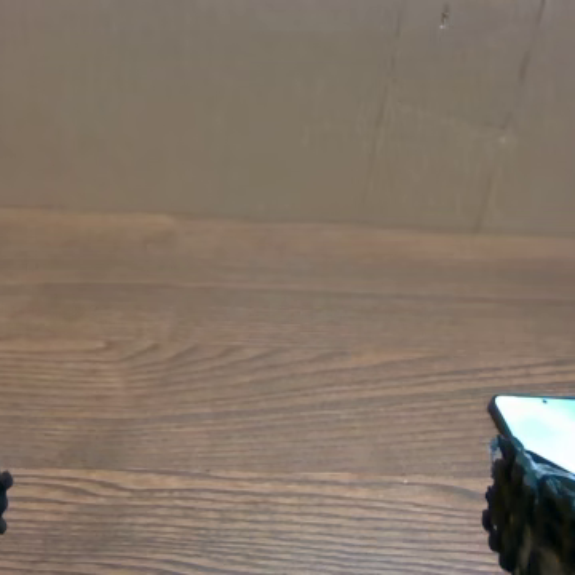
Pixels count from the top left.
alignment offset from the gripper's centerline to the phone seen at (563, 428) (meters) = 0.205 to the right and 0.158 down
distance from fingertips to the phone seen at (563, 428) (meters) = 0.322
